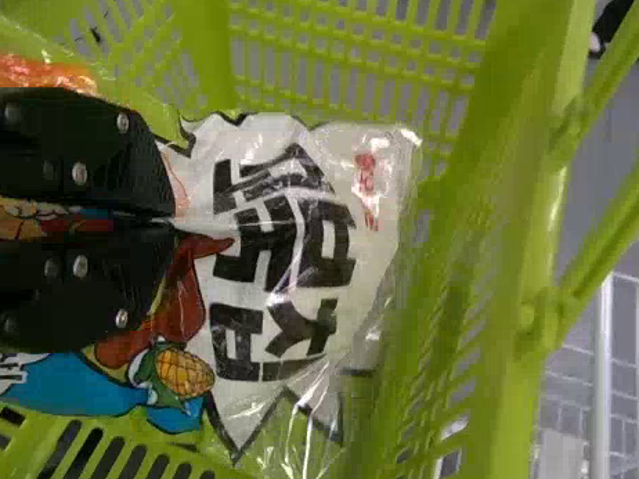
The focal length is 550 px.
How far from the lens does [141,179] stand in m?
0.16

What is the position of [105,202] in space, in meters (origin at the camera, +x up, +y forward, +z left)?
(0.010, 0.148, 0.056)

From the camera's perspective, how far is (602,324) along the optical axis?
37.0 centimetres

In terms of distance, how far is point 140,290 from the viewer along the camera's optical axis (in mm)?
156

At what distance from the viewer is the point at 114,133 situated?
5.71 inches

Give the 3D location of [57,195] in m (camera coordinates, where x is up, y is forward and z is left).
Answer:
(0.011, 0.134, 0.062)

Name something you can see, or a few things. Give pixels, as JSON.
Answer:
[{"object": "white bag", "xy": [289, 256]}, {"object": "green basket", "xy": [526, 360]}]

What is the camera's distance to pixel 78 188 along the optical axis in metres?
0.14

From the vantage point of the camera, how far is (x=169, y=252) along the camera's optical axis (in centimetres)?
16.5

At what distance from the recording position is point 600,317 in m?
0.37

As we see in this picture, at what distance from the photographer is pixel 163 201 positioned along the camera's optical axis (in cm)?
16.7
